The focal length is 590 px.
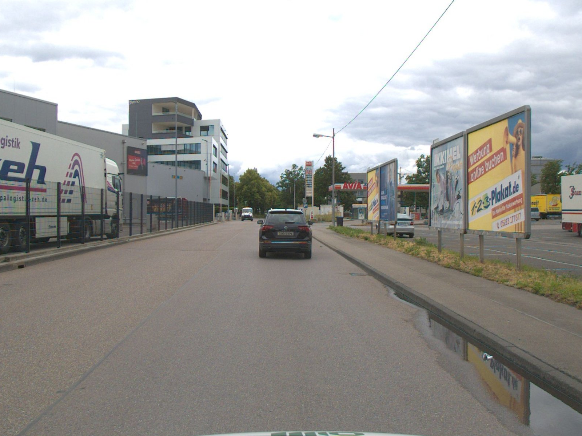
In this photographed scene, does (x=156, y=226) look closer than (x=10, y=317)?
No

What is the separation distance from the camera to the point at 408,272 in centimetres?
1427

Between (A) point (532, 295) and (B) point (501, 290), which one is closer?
(A) point (532, 295)

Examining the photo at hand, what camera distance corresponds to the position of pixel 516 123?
528 inches

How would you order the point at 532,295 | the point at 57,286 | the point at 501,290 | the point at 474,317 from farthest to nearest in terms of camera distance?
the point at 57,286 → the point at 501,290 → the point at 532,295 → the point at 474,317

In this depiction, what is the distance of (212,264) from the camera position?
16938 mm

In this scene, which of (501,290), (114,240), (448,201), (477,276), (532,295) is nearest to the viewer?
(532,295)

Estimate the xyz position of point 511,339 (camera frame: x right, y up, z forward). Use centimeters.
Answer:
(256, -135, 684)

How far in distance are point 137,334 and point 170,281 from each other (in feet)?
18.0

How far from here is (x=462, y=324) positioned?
8.33 m

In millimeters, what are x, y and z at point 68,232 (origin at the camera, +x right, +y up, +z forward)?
(-8697, -549, 22913)

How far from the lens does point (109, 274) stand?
13924mm

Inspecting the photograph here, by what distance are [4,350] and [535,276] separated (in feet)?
32.4

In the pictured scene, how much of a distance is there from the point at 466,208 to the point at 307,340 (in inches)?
422

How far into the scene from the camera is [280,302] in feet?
32.7

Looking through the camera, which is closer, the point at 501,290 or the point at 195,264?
the point at 501,290

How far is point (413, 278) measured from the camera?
13.0 meters

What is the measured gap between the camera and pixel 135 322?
8011mm

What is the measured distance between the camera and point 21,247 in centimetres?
1937

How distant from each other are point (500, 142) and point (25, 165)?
14921mm

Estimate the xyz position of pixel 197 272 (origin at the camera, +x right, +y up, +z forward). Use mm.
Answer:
(-2334, -1301, 14660)

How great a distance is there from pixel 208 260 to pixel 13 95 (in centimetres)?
3150

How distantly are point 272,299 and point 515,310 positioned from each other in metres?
4.02
